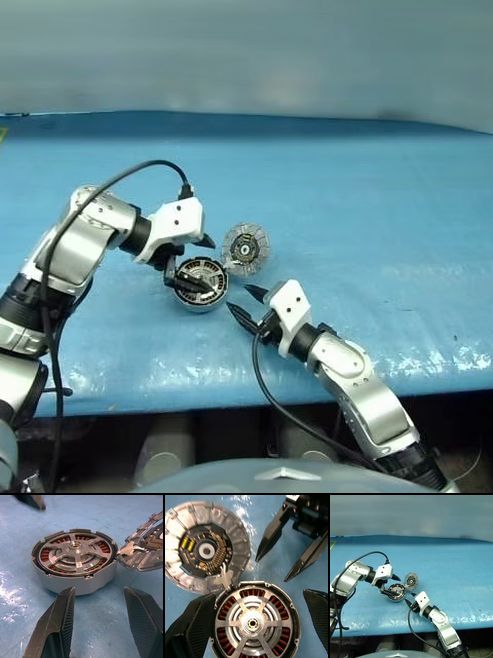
Quick one: depth of the motor housing near (75,568)? Measure in mm. Leave out the unit. Answer: 135
Depth reading at the spot at (144,582)? Measure in mm. Leave out the unit. Answer: 157
What's the depth of the spot at (116,550) in this frame? Measure in mm. Leave out the unit. Answer: 151
Tell me the distance between the camera and the spot at (101,507). Measure in mm. Leave out the unit. Answer: 357
What is the distance between the motor housing near (75,568) and the spot at (101,507), measured point to point? Measure in mm. Leave out the unit. Answer: 290
Can you tell how far the spot at (71,595) is from the camera? Measure in mm. Leave out the unit. Answer: 82
I'm wondering how far the spot at (144,582) is from the spot at (130,540). Measure in mm. Leave out the unit. Answer: 52
Estimate the camera's range to the spot at (55,652). Measure in mm. Leave out the unit. Answer: 61
